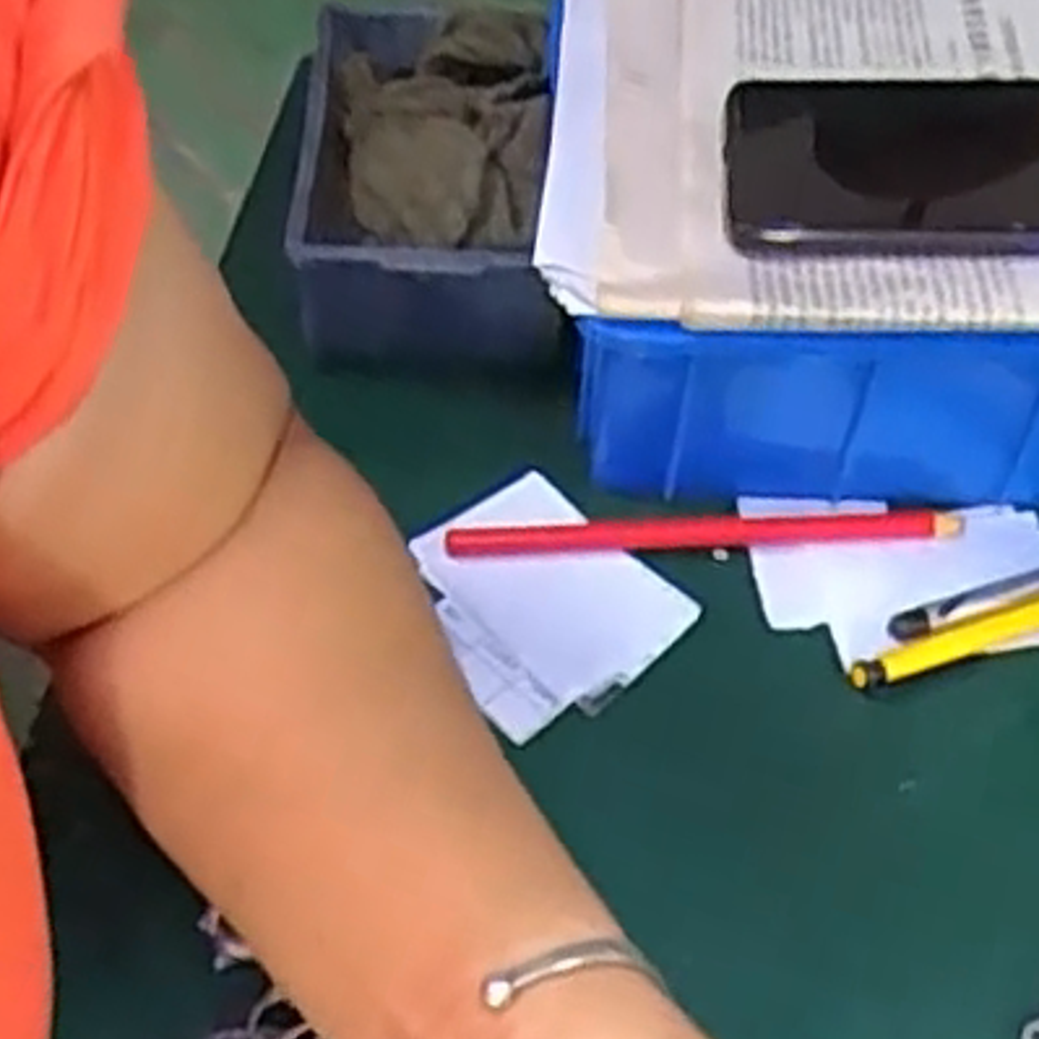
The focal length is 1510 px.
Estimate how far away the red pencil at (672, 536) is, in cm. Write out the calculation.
Edge pixels: (445, 543), (965, 523)
Physical span across the line of sight ≈ 16.6 cm
Span in the image = √((965 − 445)² + (543 − 523)²) = 520 px
Depth = focal length × physical span / span in the image = 1510 × 16.6 / 520 = 48.2 cm
